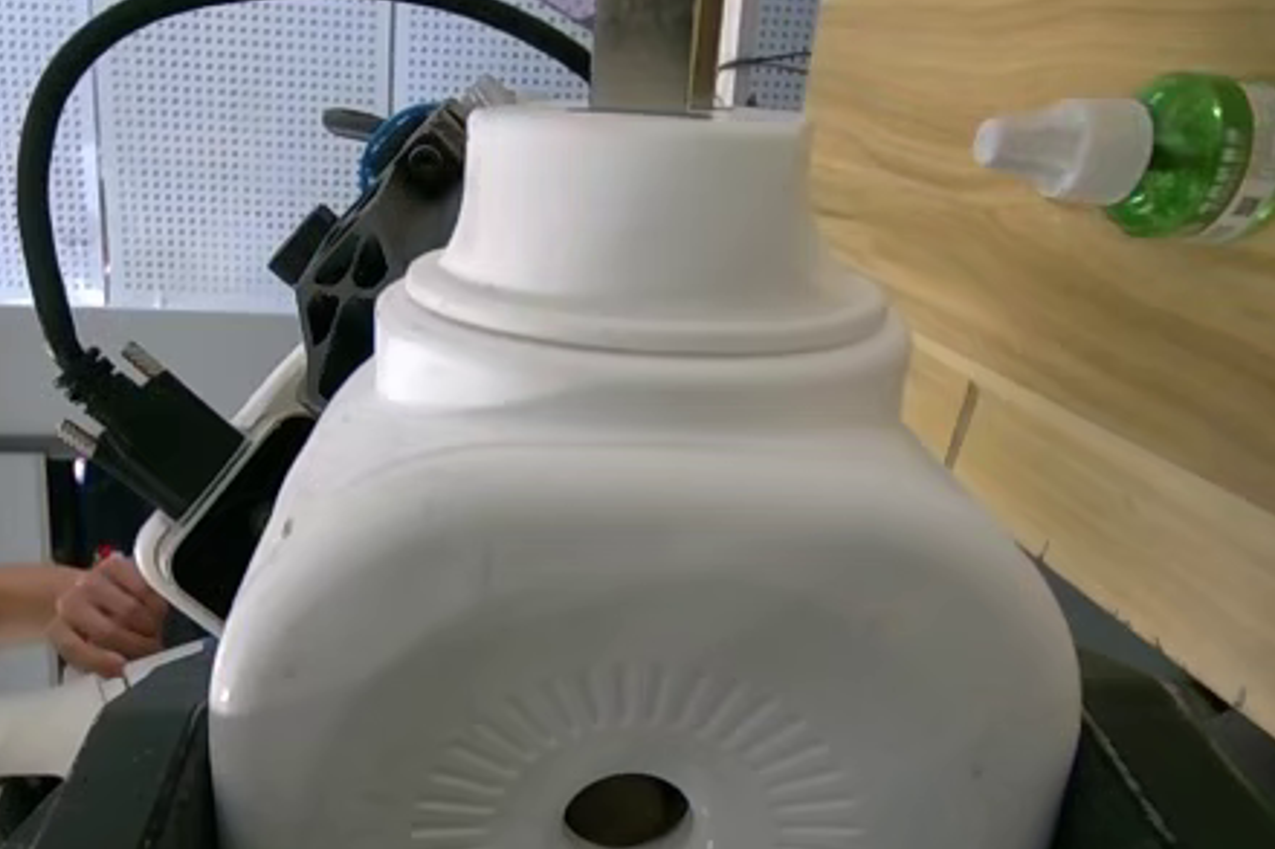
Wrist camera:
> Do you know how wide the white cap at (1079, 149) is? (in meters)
0.026 m
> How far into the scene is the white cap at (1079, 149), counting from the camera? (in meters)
0.306 m
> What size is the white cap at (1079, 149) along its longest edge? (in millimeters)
46 mm
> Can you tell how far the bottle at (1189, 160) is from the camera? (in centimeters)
30.4 cm
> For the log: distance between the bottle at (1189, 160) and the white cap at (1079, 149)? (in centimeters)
3.0 cm
